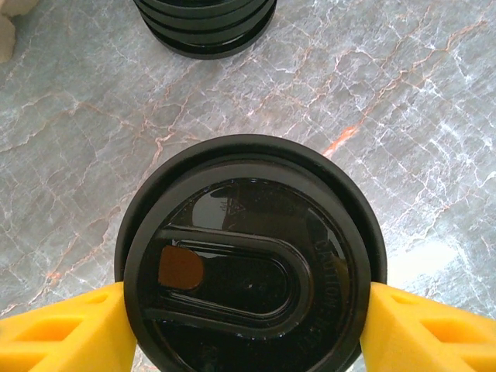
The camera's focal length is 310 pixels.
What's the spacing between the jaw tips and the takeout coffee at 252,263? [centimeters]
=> about 1.4 cm
